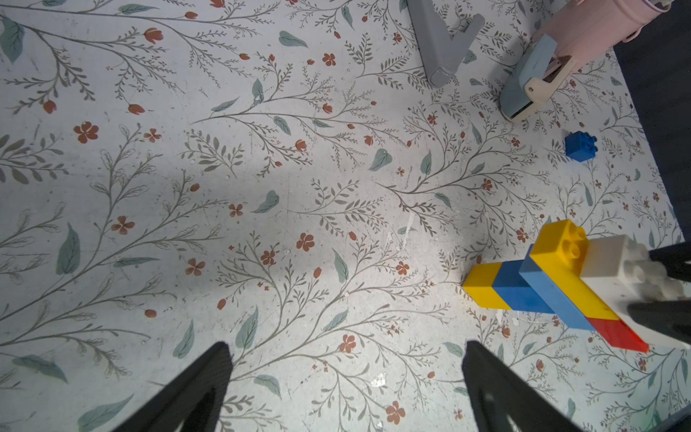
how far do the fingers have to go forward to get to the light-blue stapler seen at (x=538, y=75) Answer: 0.317 metres
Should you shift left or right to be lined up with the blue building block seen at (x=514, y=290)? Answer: Right
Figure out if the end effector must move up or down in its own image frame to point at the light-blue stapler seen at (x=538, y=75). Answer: Up
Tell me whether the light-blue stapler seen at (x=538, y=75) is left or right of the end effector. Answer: Right
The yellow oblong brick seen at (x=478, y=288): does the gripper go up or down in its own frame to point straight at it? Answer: Down
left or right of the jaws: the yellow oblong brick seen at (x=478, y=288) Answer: Right
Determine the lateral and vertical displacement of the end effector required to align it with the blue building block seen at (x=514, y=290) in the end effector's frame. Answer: Right 0.152 metres / down 0.066 metres
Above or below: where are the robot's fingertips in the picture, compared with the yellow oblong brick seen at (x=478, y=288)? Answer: Below
